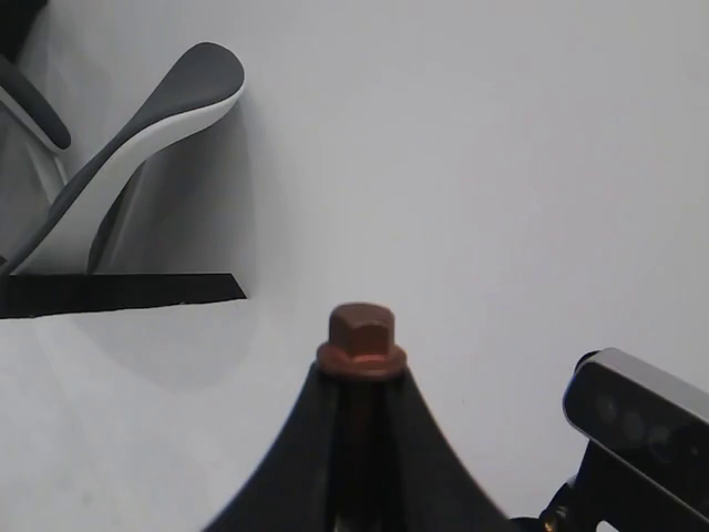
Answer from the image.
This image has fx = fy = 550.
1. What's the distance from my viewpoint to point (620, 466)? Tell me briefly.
Maybe 16.3 centimeters.
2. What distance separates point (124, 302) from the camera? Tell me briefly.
Depth: 59.6 centimeters.
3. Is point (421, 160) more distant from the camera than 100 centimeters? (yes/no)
no
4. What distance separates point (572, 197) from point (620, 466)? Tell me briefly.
Around 38.2 centimeters.
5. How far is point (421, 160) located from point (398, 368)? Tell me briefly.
It's about 50.6 centimeters.
